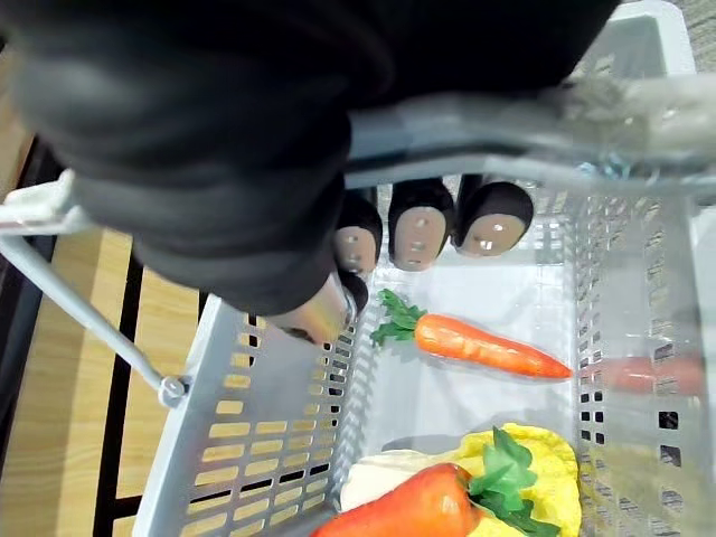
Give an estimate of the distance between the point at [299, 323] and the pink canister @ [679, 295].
Not visible

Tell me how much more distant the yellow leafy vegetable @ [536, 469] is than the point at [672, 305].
8.4 cm

